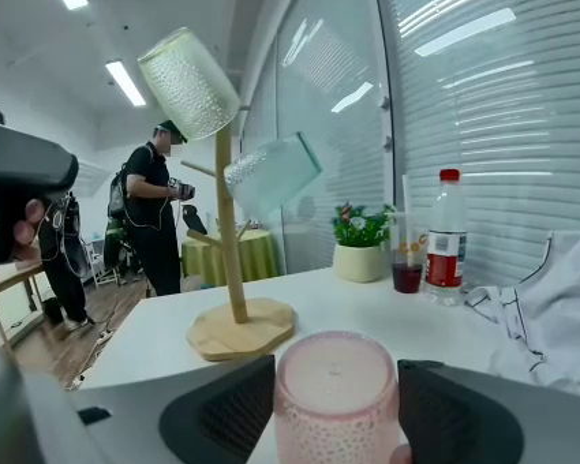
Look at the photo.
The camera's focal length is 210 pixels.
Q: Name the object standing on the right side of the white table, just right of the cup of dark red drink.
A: A plastic bottle with a red cap
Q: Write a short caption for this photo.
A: Gripper holding a pink cup near a wooden cup stand
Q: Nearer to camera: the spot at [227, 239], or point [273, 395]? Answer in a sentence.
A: Of the spot at [227, 239] and point [273, 395], the one in front from the camera's view is point [273, 395].
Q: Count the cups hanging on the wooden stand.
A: There are two cups hanging on the wooden stand.
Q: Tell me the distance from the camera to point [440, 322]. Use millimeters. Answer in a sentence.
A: The camera sees point [440, 322] at a depth of 230 mm.
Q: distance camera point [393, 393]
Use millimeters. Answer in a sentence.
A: The distance from the camera to point [393, 393] is 66 mm.
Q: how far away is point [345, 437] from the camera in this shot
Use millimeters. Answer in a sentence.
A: Looking through the camera, point [345, 437] is about 58 mm away.
